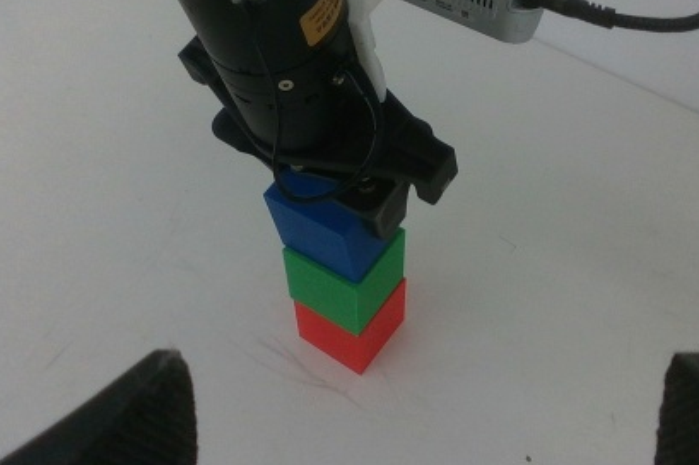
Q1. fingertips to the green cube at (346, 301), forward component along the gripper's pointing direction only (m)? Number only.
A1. 0.281

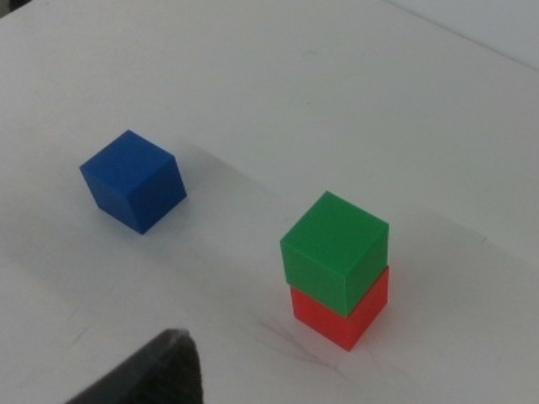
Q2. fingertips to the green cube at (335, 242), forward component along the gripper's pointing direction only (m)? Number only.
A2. 0.288

